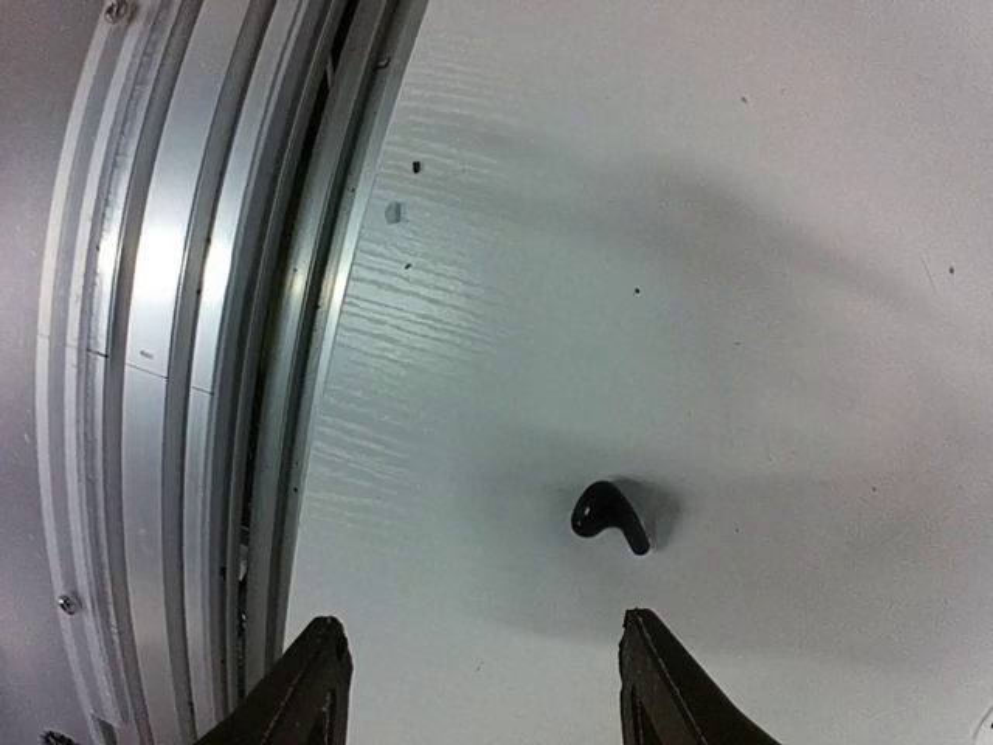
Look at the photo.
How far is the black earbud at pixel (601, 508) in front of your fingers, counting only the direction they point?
around 5.8 cm

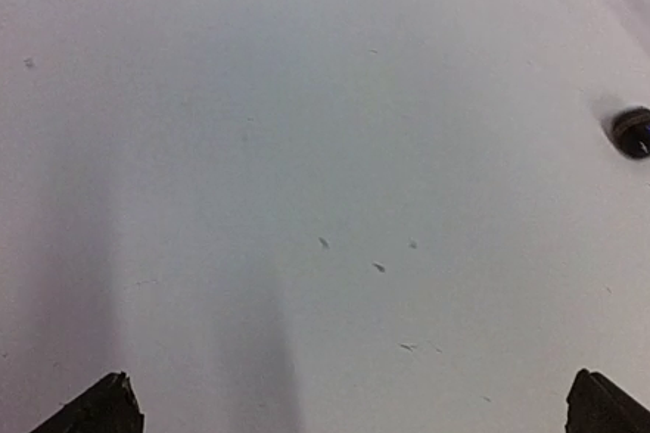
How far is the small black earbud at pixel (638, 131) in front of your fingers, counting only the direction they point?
around 27.0 cm

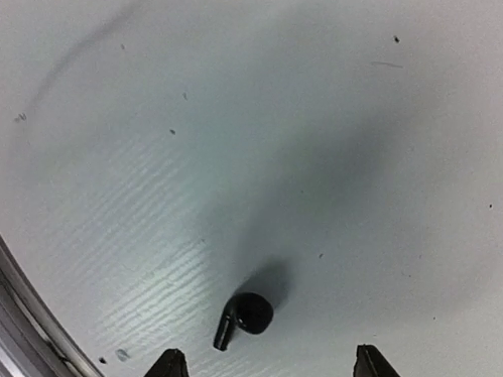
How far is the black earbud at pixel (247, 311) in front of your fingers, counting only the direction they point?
around 3.4 cm

